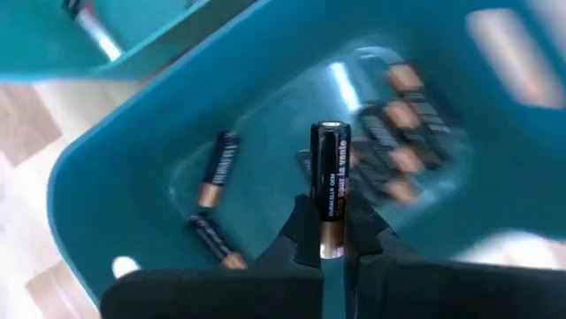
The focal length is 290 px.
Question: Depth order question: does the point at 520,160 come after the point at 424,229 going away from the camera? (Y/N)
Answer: N

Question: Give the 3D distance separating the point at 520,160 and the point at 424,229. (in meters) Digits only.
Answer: 0.059

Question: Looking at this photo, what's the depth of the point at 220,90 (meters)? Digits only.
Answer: 0.142

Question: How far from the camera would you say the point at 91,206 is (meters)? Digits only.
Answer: 0.132

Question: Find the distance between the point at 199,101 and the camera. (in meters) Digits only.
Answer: 0.138

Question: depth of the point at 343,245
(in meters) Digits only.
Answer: 0.068

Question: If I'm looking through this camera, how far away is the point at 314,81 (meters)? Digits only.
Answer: 0.177

